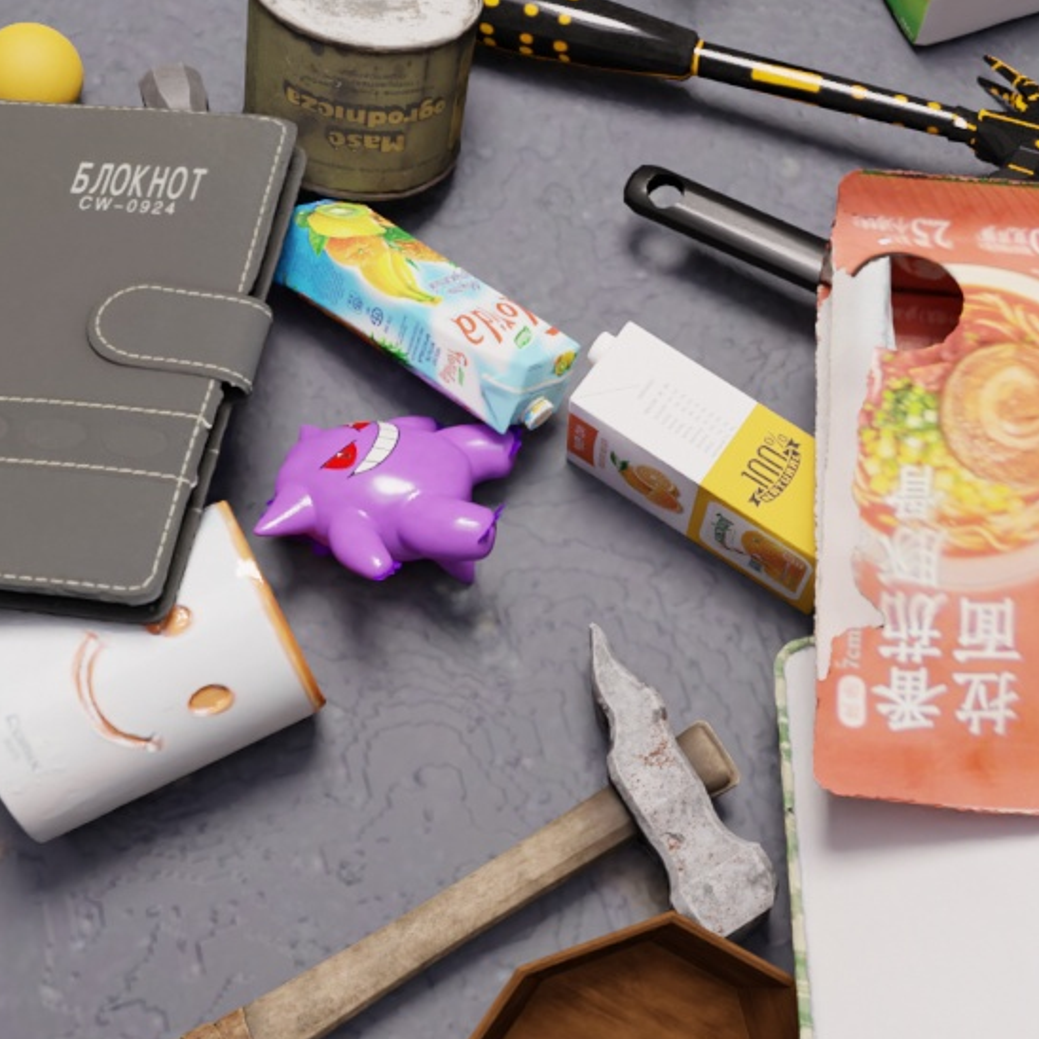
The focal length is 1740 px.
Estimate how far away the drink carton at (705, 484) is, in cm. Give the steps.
Edges: (570, 392), (816, 549)
Real size: about 11.2 cm
Apparent size = sqrt((816 - 570)^2 + (549 - 392)^2) = 292 px
Distance from the camera = focal length * real size / apparent size = 1740 * 11.2 / 292 = 66.7 cm
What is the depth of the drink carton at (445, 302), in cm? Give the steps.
Edges: (290, 222), (560, 403)
Real size: about 12.6 cm
Apparent size = sqrt((560 - 290)^2 + (403 - 222)^2) = 325 px
Distance from the camera = focal length * real size / apparent size = 1740 * 12.6 / 325 = 67.5 cm
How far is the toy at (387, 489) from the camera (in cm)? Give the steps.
Edges: (256, 521), (497, 521)
Real size: about 9.0 cm
Apparent size = 497 - 256 = 241 px
Distance from the camera = focal length * real size / apparent size = 1740 * 9.0 / 241 = 65.0 cm
